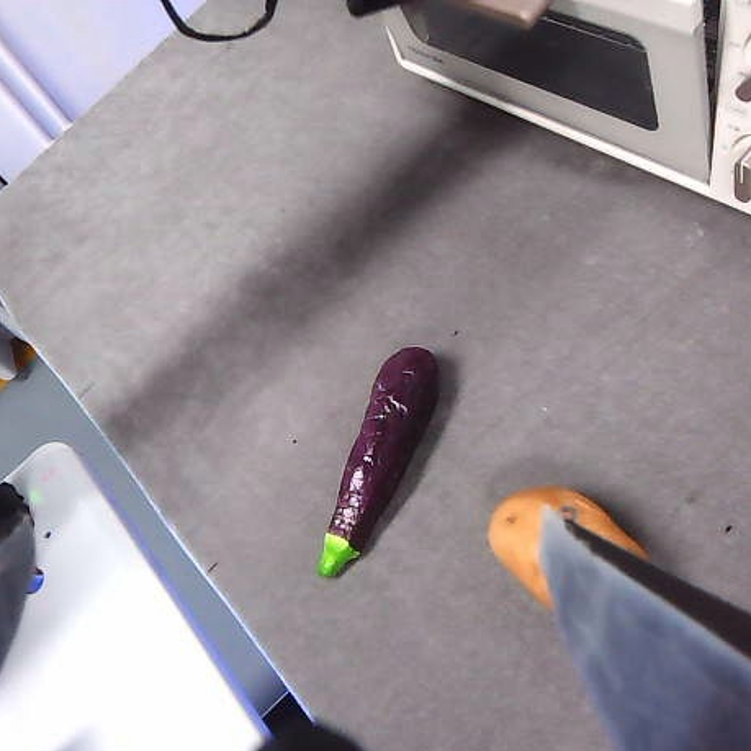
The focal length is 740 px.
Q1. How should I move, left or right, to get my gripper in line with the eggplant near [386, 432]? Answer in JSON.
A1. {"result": "right"}

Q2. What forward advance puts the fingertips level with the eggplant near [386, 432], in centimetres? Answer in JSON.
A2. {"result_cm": 33.0}

